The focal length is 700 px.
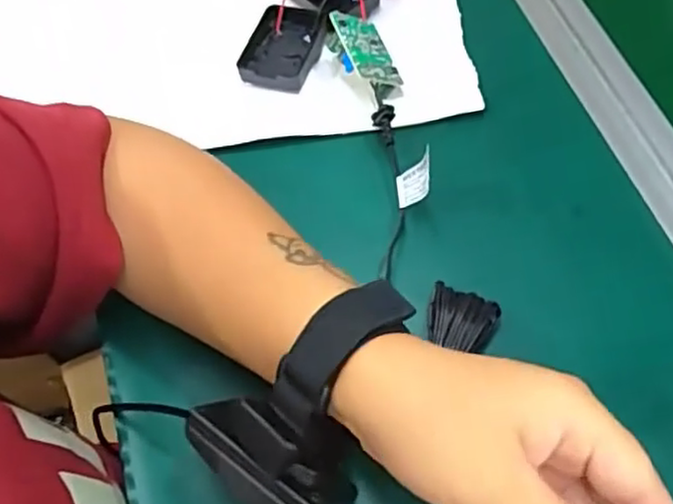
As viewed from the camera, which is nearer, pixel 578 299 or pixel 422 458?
pixel 422 458

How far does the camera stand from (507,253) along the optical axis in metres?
0.37

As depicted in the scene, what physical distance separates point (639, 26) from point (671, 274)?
2.729 feet

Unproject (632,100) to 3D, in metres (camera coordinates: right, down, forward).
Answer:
(0.179, -0.091, 0.417)

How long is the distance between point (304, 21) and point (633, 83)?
0.21 m

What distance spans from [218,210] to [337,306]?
77mm

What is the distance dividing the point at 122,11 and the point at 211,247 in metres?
0.38

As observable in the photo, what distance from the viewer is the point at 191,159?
1.064 feet

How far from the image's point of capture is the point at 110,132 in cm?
32.9

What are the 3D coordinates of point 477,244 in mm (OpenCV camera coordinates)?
(77, -4, 375)

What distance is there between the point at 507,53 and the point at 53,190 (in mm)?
277

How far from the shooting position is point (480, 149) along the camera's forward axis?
1.314 feet

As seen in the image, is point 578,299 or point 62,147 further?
point 578,299

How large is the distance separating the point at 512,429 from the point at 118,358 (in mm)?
211

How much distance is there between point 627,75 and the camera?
427 mm

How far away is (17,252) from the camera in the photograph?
10.96 inches

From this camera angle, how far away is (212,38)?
0.61 meters

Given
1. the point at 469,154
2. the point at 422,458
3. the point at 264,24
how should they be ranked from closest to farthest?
the point at 422,458
the point at 469,154
the point at 264,24

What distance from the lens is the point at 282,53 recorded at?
442 millimetres

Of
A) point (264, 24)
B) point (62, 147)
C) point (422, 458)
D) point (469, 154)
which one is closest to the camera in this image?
point (422, 458)

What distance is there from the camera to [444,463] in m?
0.23

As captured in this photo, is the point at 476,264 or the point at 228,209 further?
the point at 476,264

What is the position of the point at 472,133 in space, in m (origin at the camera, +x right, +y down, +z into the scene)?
(0.080, -0.068, 0.405)
